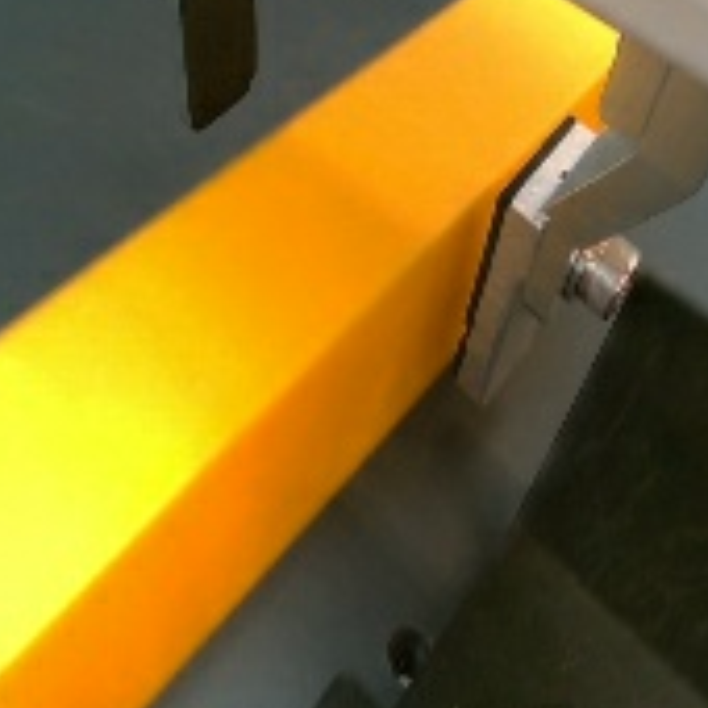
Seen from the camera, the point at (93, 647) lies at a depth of 8.5 cm.
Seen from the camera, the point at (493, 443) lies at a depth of 14.0 cm.
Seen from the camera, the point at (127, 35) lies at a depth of 21.3 cm.
